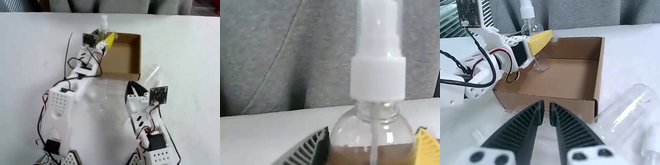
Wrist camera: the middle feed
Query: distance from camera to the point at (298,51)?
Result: The camera is 29.0cm from the point at (298,51).
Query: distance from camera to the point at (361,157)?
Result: The camera is 10.2cm from the point at (361,157).
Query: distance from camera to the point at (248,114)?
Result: The camera is 32.9cm from the point at (248,114).
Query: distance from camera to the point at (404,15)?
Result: The camera is 27.8cm from the point at (404,15).
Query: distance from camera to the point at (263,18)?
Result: The camera is 26.4cm from the point at (263,18).
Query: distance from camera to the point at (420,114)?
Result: The camera is 32.6cm from the point at (420,114).
